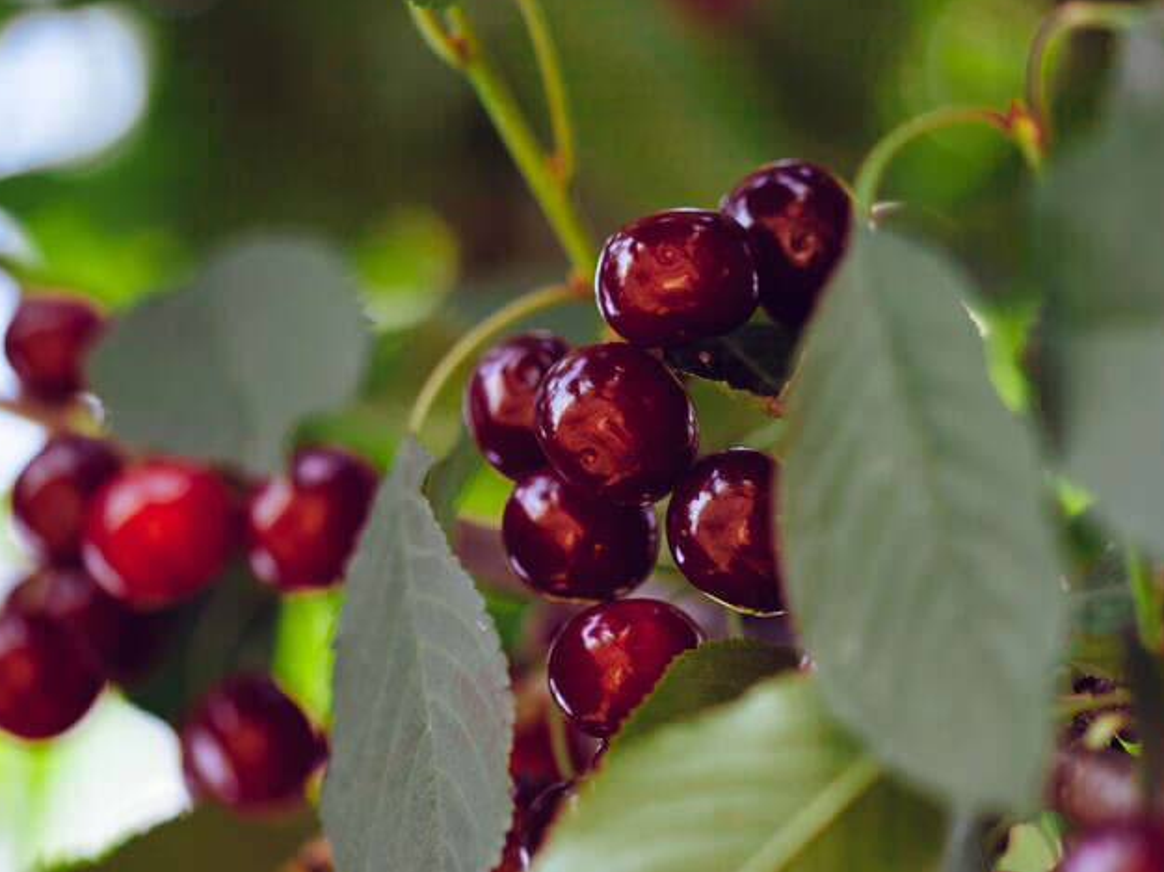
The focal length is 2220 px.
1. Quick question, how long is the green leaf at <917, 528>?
About 0.056 metres.
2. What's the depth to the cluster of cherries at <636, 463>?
About 0.277 metres from the camera.
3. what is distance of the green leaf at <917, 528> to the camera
Approximately 0.218 metres.
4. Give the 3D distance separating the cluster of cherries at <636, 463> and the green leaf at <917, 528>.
~0.066 metres
